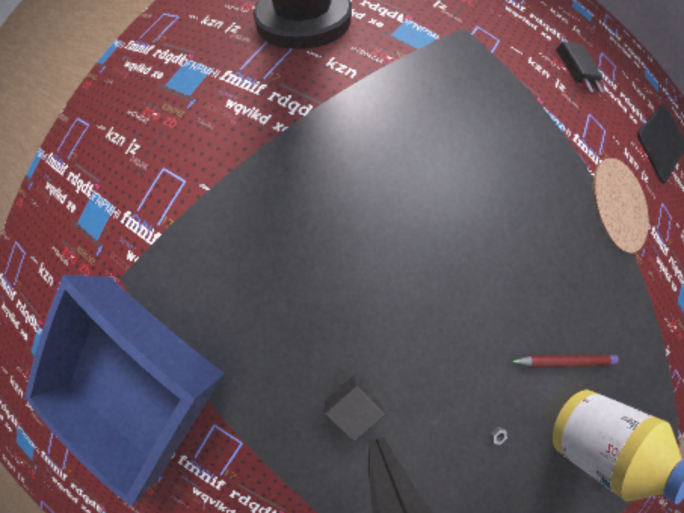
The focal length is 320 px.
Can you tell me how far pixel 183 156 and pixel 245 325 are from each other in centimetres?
14.7

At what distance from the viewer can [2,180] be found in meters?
1.065

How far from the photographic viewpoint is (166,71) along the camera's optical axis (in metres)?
0.238

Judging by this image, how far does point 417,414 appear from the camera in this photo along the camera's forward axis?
0.216 meters

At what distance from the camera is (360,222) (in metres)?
0.229

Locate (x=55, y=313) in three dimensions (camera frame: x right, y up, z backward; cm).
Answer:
(-20.2, -3.2, -15.6)

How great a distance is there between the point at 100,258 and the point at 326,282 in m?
0.198

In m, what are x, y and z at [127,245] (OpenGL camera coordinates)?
(-0.176, 0.014, -0.221)

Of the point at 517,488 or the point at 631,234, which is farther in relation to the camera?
the point at 631,234

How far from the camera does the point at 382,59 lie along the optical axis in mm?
245

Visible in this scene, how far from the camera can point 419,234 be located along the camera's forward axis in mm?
229

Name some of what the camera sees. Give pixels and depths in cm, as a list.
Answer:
- cube (354, 409): 18.7 cm
- coaster (621, 205): 23.9 cm
- bin (112, 387): 20.4 cm
- nut (502, 436): 21.3 cm
- pen (568, 361): 21.5 cm
- bottle (622, 448): 13.4 cm

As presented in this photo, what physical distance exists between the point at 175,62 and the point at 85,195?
15.2 cm

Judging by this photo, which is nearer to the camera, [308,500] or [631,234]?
[308,500]

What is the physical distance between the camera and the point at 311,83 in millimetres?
240

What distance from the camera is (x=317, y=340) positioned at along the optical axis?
0.718ft

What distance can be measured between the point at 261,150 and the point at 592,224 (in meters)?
0.304
